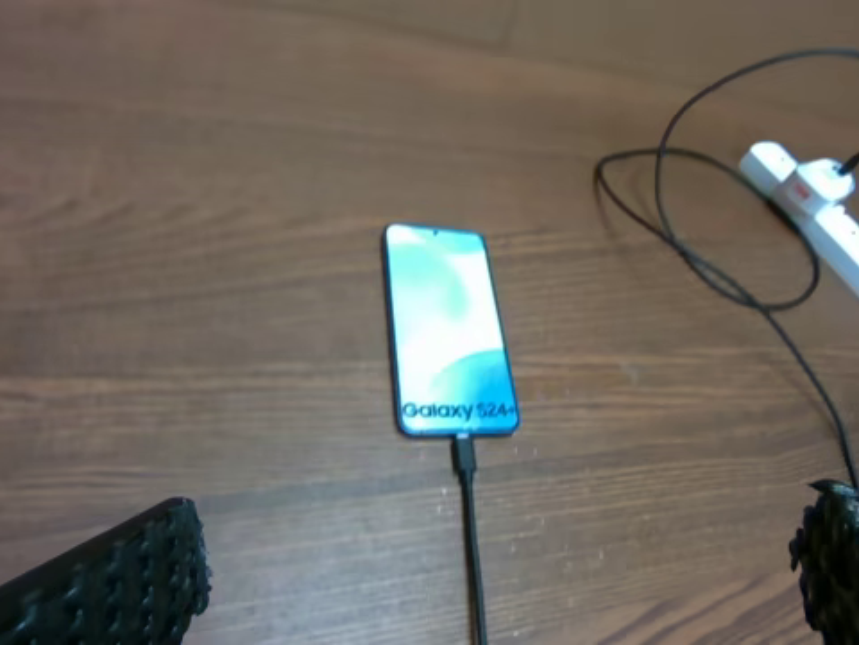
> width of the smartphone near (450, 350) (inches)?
2.9 inches
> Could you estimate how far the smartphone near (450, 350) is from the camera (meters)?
0.368 meters
